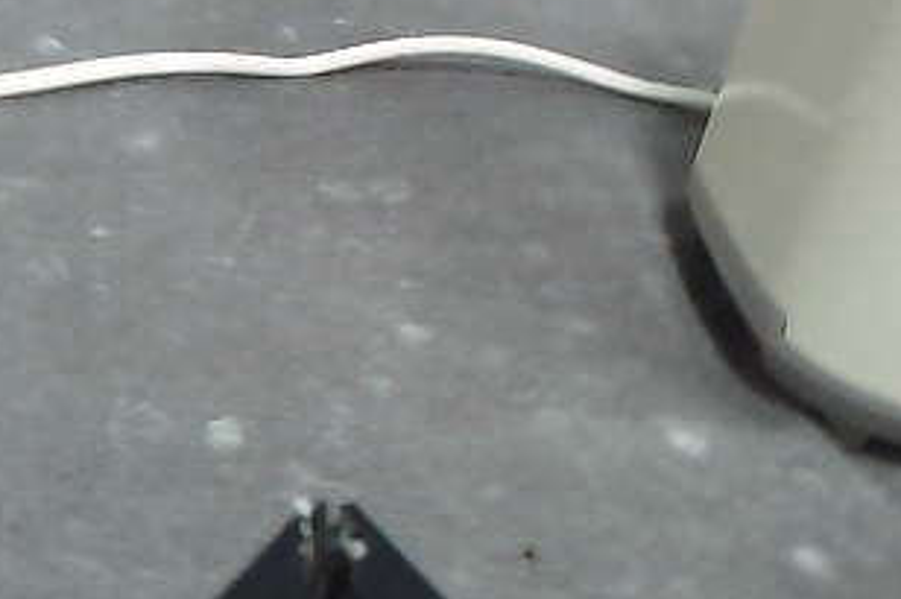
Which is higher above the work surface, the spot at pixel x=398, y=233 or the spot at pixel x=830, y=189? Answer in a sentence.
Of the spot at pixel x=398, y=233 and the spot at pixel x=830, y=189, the spot at pixel x=830, y=189 is higher.
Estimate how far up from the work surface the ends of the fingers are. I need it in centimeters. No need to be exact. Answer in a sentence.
The fingertips are 12 cm off the work surface.
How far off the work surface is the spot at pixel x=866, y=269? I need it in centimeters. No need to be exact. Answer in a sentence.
The spot at pixel x=866, y=269 is 6 cm above the work surface.
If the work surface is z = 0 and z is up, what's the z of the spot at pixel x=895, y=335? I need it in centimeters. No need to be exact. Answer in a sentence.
The spot at pixel x=895, y=335 is 4 cm above the work surface.
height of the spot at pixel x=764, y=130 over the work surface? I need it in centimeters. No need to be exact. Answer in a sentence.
The spot at pixel x=764, y=130 is 6 cm above the work surface.
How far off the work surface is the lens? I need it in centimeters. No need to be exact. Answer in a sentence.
The camera is 21 cm above the work surface.
